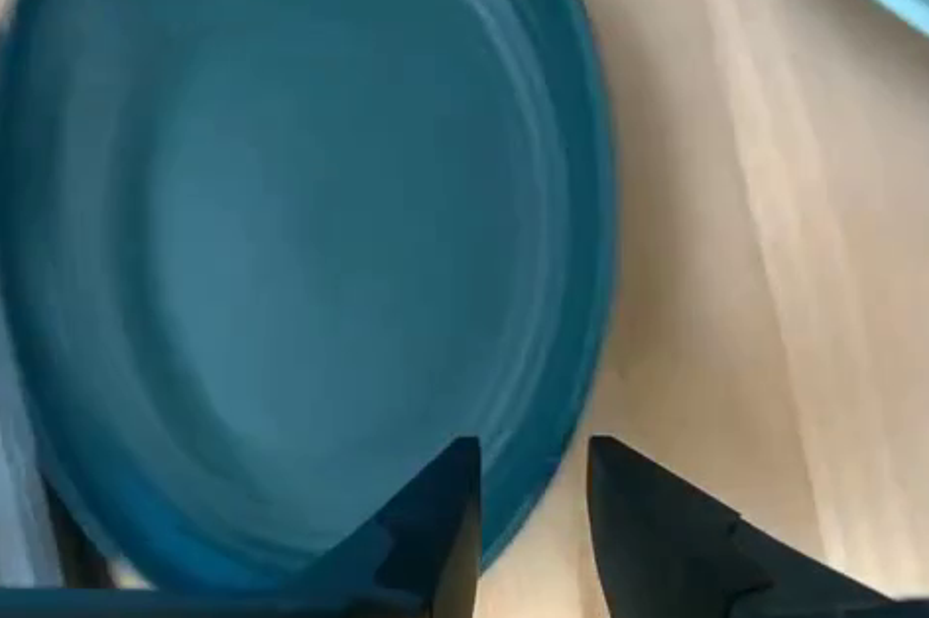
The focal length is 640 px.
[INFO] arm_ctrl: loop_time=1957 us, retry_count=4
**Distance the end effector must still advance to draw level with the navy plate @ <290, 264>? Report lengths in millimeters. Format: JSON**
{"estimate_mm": 64}

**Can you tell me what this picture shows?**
A close-up from above of an empty, rounded dish on a pale wood-grained surface, with two dark gripper fingers reaching in from the bottom edge.

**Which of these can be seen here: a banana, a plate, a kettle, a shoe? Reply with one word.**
Plate

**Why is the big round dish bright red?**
It's teal blue, not red.

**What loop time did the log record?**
1957 us

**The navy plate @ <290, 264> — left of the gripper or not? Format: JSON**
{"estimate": true}

